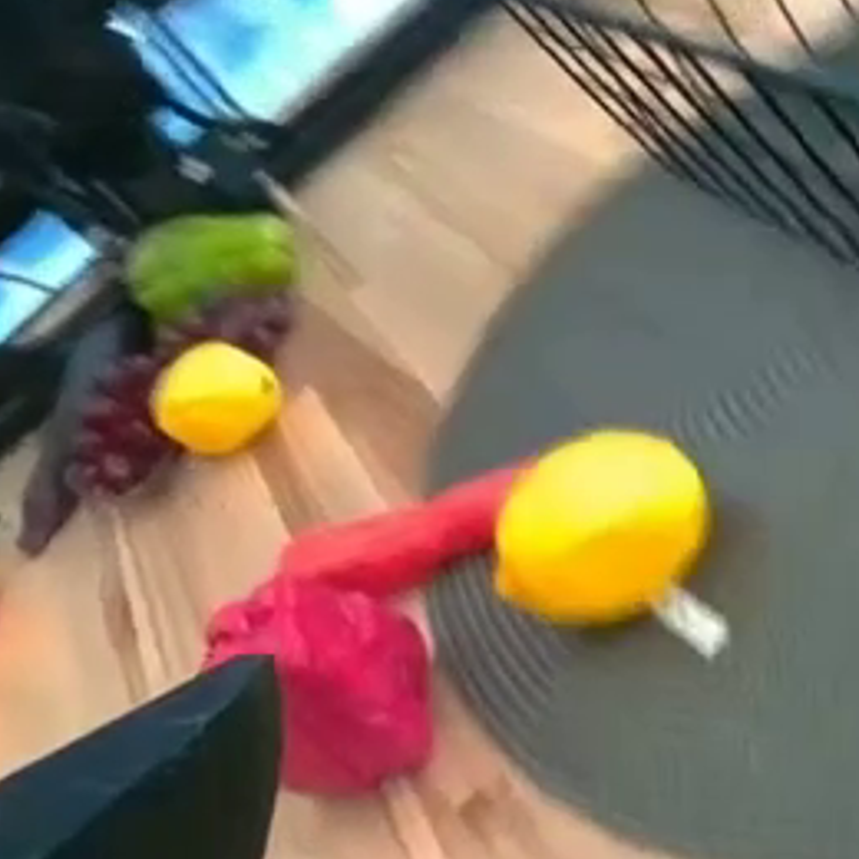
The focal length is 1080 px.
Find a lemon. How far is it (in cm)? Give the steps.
Pixel: (599, 526)
Endpoints: (497, 526), (708, 526)
Span in the image = 708 - 497 = 211 px
Physical span ≈ 6.4 cm
Depth = focal length · physical span / span in the image = 1080 · 6.4 / 211 = 32.8 cm
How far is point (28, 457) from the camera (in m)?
0.692
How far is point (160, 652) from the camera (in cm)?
47.3
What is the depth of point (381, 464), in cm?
46.9
